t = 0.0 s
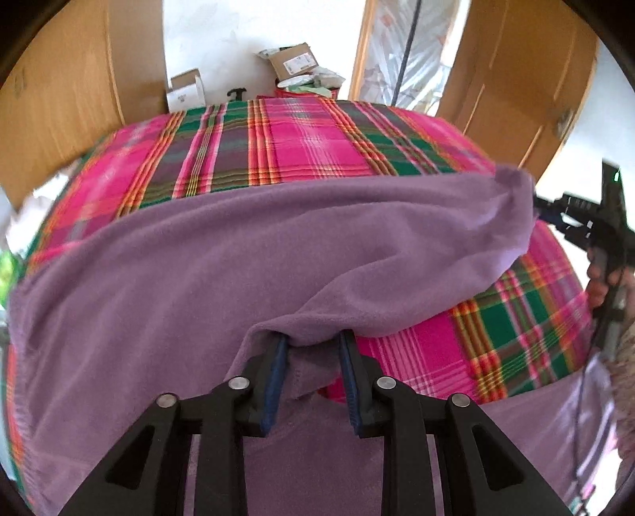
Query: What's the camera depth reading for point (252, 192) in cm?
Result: Measured from the camera, point (252, 192) is 17.5 cm away.
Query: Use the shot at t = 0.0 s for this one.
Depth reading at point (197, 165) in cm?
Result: The estimated depth of point (197, 165) from the camera is 22.5 cm.
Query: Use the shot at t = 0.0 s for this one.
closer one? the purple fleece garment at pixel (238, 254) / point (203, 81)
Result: Of point (203, 81) and the purple fleece garment at pixel (238, 254), the one nearer the lens is the purple fleece garment at pixel (238, 254).
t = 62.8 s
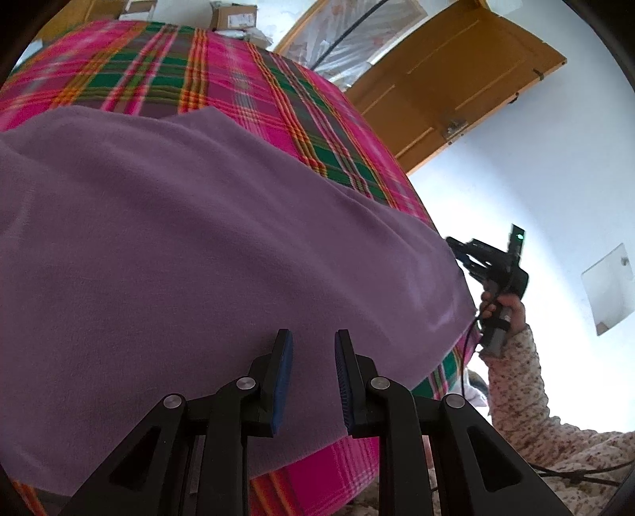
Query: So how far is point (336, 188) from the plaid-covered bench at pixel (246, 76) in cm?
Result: The real-world distance between point (336, 188) and the plaid-covered bench at pixel (246, 76) is approximately 24.8 cm.
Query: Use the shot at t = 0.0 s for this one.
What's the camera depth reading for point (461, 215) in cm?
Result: The camera sees point (461, 215) at a depth of 19.0 cm.
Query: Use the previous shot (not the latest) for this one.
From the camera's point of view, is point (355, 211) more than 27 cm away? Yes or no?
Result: No.
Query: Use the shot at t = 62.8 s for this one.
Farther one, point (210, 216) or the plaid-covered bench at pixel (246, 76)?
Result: Between the plaid-covered bench at pixel (246, 76) and point (210, 216), the one that lies farther from the camera is the plaid-covered bench at pixel (246, 76).
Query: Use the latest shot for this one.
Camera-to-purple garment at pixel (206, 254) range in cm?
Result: In camera coordinates, the purple garment at pixel (206, 254) has a depth of 11.3 cm.
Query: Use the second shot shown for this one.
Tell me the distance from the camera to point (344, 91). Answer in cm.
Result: The distance from the camera to point (344, 91) is 164.6 cm.
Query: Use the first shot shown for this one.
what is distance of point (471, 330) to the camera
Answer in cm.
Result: Point (471, 330) sits 15.0 cm from the camera.
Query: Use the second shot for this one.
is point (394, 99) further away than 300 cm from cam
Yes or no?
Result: No.
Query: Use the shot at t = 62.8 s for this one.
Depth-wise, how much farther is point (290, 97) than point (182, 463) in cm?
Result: Along the optical axis, point (290, 97) lies beyond point (182, 463) by 25.4 cm.
